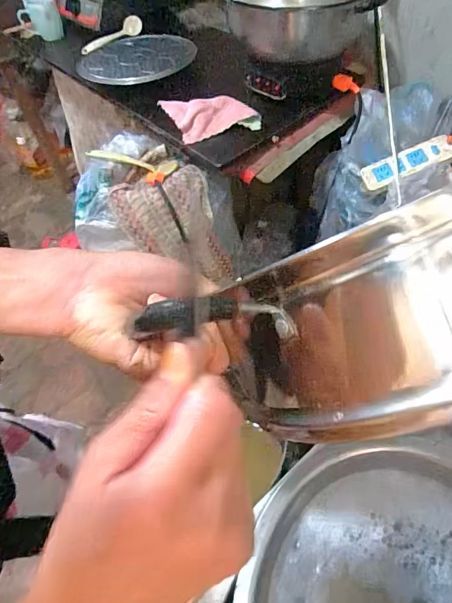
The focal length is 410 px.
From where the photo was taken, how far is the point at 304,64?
2.676ft

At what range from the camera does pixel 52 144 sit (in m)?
1.845

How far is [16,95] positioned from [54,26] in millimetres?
621

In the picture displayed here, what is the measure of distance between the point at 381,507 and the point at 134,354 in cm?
44.0

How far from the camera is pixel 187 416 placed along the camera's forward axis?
0.179 metres

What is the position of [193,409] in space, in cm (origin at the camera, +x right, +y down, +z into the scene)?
(-1.1, 4.1, 18.0)

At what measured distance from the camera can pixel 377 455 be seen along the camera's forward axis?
1.767ft

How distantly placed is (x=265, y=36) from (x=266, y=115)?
17.8 centimetres

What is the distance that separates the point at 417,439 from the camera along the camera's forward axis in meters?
0.525

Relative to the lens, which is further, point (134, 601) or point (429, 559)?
point (429, 559)

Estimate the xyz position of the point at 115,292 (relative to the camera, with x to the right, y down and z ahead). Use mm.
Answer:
(-62, -9, 255)

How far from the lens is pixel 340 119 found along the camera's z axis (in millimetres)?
902

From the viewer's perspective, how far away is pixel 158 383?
0.632ft

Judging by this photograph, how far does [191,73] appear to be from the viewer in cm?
94.3

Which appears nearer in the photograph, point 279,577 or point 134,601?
point 134,601

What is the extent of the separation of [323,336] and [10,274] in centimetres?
18.2

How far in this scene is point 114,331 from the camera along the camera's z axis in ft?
0.809

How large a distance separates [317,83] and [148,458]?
906 mm

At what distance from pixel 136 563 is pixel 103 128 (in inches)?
64.93

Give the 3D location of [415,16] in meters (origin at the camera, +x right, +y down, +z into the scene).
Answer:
(0.474, -0.713, 0.888)

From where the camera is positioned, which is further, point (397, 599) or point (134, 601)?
point (397, 599)
